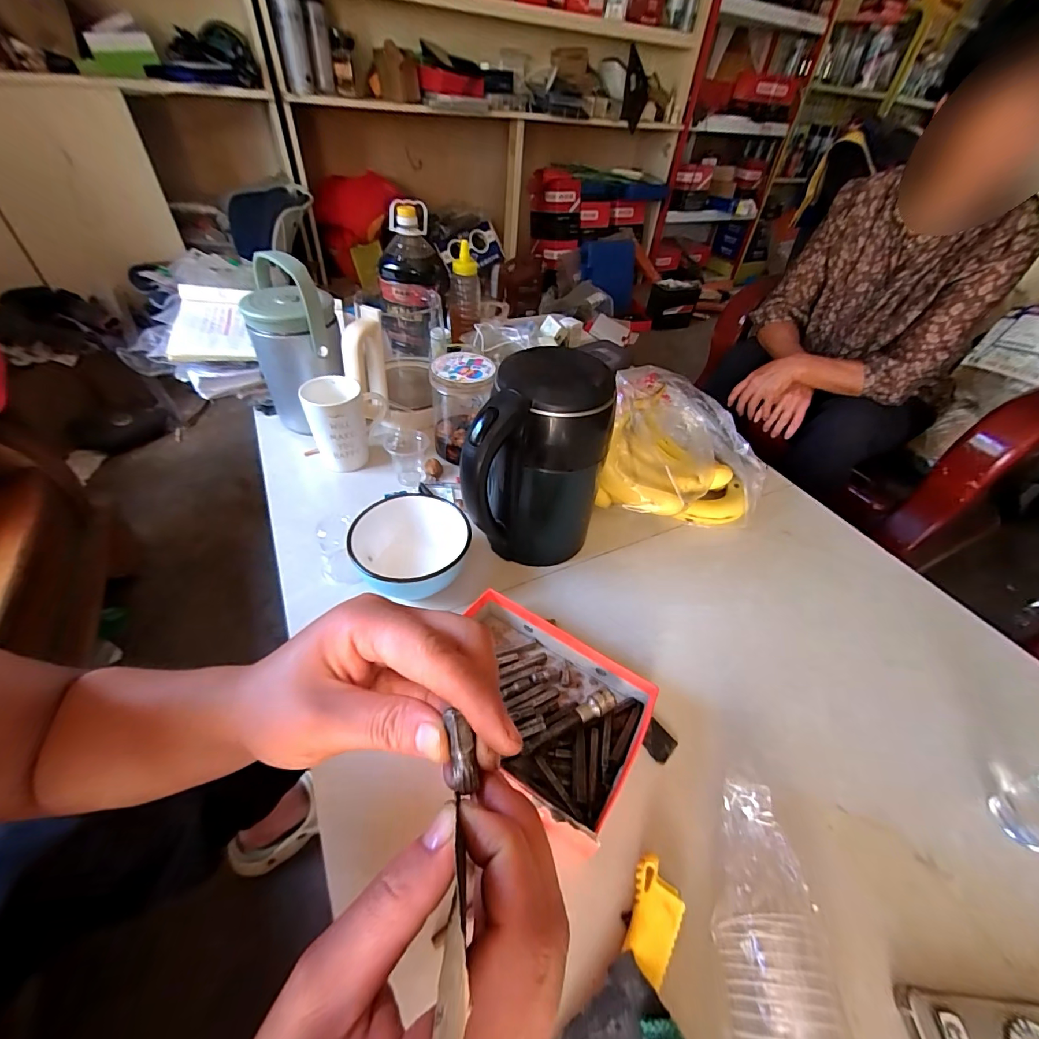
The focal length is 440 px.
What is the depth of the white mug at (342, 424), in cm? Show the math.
Opposite edges: (342, 376), (342, 473)
Real span ≈ 14.7 cm
Span in the image = 473 - 376 = 97 px
Distance = focal length · real span / span in the image = 440 · 14.7 / 97 = 66.7 cm
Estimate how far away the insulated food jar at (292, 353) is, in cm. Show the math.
Opposite edges: (253, 260), (310, 431)
Real span ≈ 28.6 cm
Span in the image = √((310 - 253)² + (431 - 260)²) = 180 px
Distance = focal length · real span / span in the image = 440 · 28.6 / 180 = 69.9 cm
